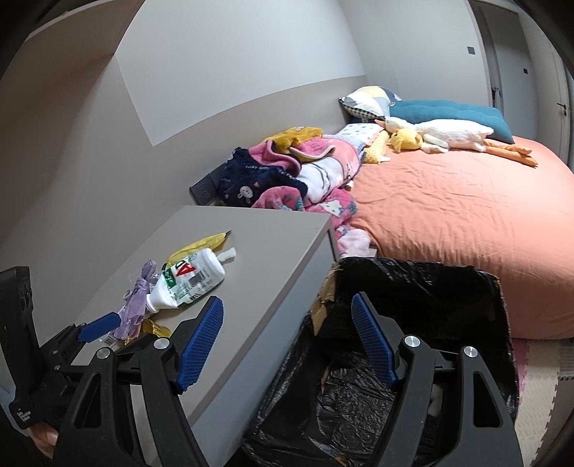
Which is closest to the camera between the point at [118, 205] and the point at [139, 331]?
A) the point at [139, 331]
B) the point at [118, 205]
A
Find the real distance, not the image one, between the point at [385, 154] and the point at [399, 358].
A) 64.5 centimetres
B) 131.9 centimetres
B
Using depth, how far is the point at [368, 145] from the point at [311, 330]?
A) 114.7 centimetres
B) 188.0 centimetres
A
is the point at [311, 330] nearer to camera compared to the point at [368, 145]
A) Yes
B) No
A
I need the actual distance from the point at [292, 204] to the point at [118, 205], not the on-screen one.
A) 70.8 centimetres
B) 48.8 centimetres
B
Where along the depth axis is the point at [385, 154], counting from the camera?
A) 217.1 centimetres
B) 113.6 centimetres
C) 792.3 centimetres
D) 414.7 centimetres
B
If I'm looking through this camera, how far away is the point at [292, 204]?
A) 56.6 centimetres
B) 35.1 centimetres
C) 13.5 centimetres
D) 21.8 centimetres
A
